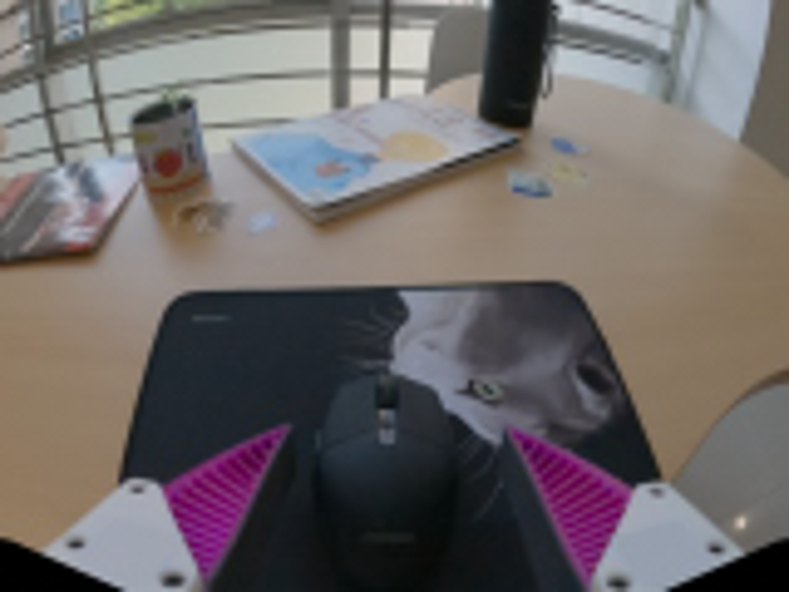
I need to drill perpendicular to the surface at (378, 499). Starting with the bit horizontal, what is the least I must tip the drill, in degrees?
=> Approx. 81°
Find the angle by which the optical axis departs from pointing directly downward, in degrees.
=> Approx. 45°
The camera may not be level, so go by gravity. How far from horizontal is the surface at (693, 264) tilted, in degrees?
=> Approx. 0°
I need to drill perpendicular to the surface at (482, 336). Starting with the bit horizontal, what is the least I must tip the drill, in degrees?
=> Approx. 90°
